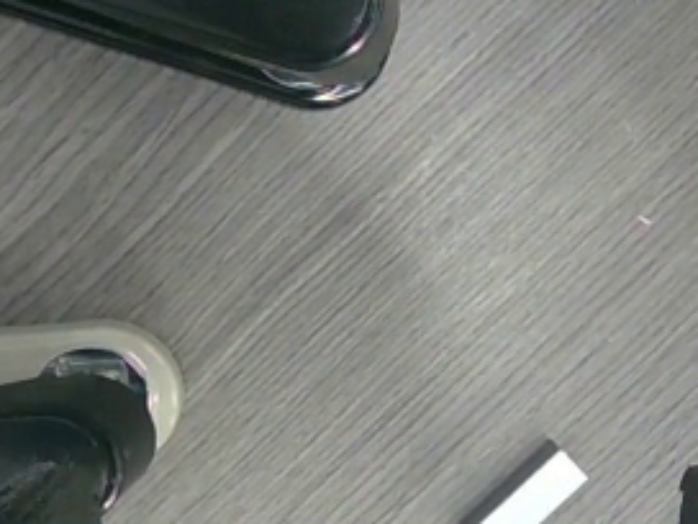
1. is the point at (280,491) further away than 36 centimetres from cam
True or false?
False
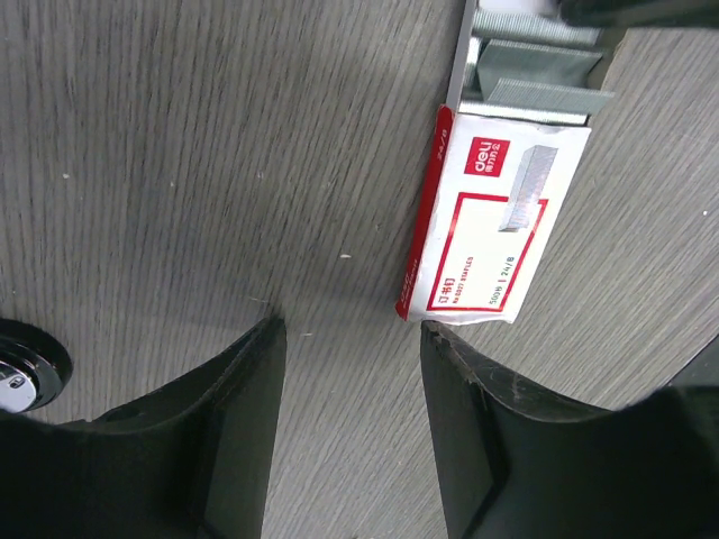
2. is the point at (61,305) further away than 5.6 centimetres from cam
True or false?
True
